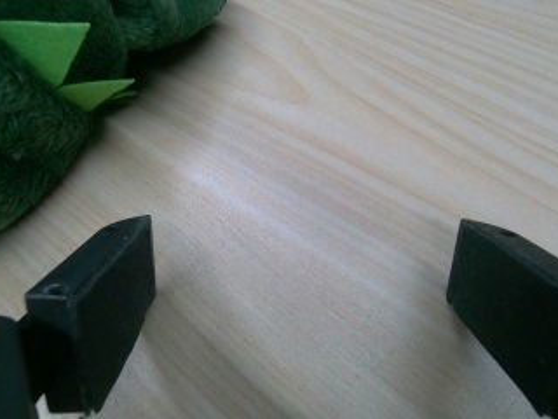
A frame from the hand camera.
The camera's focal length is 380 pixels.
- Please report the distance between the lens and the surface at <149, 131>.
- 12.9 cm
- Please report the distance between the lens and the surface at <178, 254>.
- 10.8 cm
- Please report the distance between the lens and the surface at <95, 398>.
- 6.2 cm
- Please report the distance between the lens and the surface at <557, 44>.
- 15.8 cm
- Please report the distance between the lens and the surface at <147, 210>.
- 11.4 cm
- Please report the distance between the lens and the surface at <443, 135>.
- 13.3 cm
